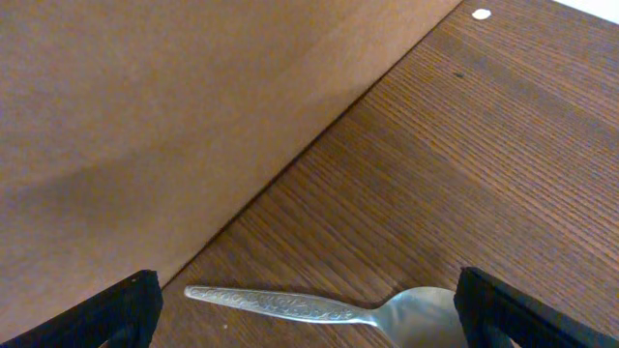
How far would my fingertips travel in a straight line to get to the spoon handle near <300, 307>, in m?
~0.055 meters
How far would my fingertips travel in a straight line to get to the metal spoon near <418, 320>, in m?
~0.069 meters
